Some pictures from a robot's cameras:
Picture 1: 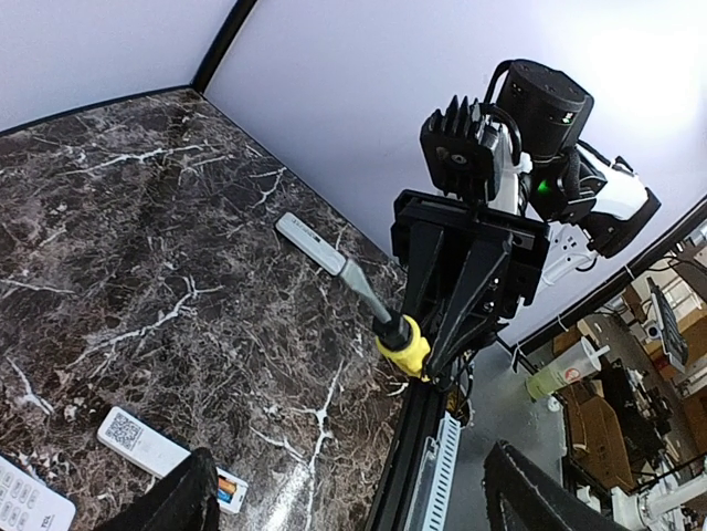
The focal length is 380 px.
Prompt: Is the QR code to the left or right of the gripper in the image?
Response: left

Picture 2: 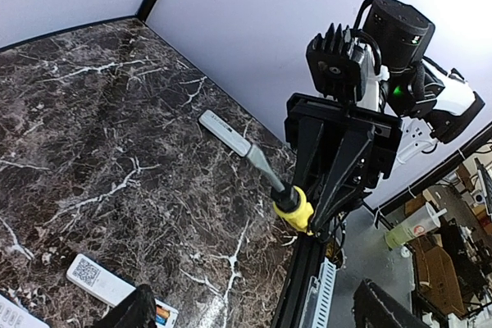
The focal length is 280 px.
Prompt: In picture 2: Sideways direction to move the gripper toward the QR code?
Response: left

